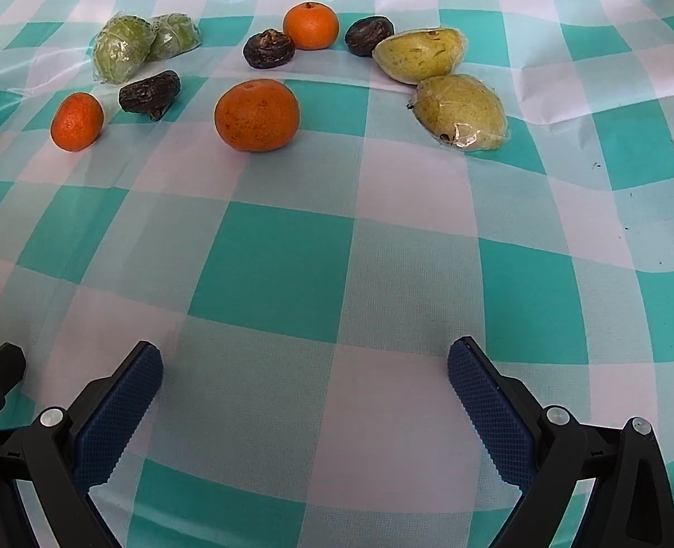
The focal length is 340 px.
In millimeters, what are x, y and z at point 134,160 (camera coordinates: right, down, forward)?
(-112, -62, 160)

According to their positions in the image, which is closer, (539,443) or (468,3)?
(539,443)

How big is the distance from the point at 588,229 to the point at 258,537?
0.691 ft

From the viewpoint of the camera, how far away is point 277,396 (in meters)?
0.11

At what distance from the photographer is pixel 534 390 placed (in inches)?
4.49

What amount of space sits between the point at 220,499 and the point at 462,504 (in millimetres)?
80

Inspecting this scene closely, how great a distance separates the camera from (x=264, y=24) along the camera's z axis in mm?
247

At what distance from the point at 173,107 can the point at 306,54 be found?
110 mm

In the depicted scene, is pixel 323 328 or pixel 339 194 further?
pixel 339 194

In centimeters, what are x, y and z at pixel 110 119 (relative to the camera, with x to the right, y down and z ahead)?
(-15.3, -10.4, 18.0)

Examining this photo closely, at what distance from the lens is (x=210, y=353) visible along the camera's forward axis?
4.52 inches

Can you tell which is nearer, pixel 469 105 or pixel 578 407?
pixel 578 407

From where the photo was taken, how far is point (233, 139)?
15.0 cm

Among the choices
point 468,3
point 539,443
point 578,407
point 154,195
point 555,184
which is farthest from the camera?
point 468,3

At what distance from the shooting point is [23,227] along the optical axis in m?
0.13

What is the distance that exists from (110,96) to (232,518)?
278 millimetres

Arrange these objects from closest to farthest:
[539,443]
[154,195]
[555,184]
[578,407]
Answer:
[539,443]
[578,407]
[154,195]
[555,184]

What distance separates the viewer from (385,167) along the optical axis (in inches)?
6.48

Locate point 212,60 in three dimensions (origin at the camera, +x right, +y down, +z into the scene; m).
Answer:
(-0.095, -0.167, 0.219)

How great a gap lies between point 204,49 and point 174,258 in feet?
0.69

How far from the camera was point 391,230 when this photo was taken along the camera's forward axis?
0.478 feet

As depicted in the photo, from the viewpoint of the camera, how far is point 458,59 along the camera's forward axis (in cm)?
17.6
